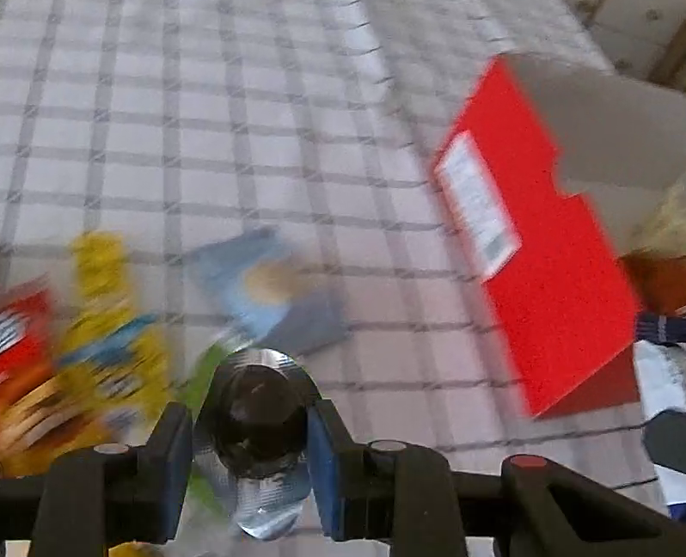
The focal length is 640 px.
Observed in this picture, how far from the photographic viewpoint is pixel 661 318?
0.222 metres

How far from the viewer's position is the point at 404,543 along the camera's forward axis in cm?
7.4

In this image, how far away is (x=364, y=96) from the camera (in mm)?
493

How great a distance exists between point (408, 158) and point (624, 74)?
99.8cm

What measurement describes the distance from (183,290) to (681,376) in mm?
250

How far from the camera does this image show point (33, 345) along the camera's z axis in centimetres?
26.3

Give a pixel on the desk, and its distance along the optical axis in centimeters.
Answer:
(170, 79), 43.6 centimeters

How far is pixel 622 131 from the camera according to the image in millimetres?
490

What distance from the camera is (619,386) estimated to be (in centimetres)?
35.8

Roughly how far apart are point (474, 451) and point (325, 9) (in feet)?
1.345

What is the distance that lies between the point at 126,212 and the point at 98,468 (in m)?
0.290

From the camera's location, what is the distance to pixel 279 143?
43.2 centimetres

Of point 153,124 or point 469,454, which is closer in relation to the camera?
point 469,454

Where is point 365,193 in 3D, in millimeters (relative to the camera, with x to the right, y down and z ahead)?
(16, -57, 432)

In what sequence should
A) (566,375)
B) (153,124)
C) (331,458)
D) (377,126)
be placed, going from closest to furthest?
(331,458) < (566,375) < (153,124) < (377,126)

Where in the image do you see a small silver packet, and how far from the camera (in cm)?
(260, 431), 15.1 cm

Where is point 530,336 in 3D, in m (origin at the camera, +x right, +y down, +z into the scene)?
(0.113, 0.034, 0.373)

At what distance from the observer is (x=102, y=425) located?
0.261 meters

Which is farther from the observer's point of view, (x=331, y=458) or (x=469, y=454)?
(x=469, y=454)
